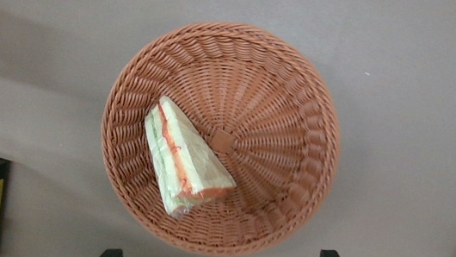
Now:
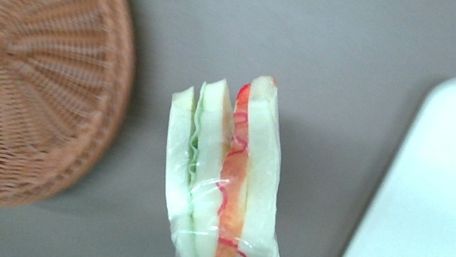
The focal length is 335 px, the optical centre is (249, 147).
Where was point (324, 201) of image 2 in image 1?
[444, 235]
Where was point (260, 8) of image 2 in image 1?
[404, 109]
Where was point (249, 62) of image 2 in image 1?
[395, 144]
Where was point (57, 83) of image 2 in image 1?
[265, 166]
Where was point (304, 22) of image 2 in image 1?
[433, 117]
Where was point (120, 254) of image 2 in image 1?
out of view
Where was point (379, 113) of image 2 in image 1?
out of view
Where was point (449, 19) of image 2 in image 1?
out of view
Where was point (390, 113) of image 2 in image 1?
out of view
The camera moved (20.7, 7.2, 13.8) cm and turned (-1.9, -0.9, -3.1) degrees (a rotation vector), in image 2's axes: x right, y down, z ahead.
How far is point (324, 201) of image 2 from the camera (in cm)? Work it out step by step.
Match in image 1: (444, 235)
Lens distortion: small
With the camera's turn undone = (444, 235) rotated by (1.9, 0.9, 3.1) degrees = (445, 234)
Parallax in x = 445 - 324 = 121 px
Pixels from centre = 445 - 249 = 196 px
Depth = (focal length · move right - pixels from centre · move ahead) / parallax = (335 · 20.7 - 196 · 13.8) / 121 = (6934.5 - 2704.8) / 121 = 4229.7 / 121 = 35.0 cm
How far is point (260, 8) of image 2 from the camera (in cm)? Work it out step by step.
Match in image 1: (404, 109)
Lens distortion: small
With the camera's turn undone = (404, 109) rotated by (1.9, 0.9, 3.1) degrees = (413, 106)
Parallax in x = 413 - 260 = 153 px
Pixels from centre = 413 - 249 = 164 px
Depth = (focal length · move right - pixels from centre · move ahead) / parallax = (335 · 20.7 - 164 · 13.8) / 153 = (6934.5 - 2263.2) / 153 = 4671.3 / 153 = 30.5 cm
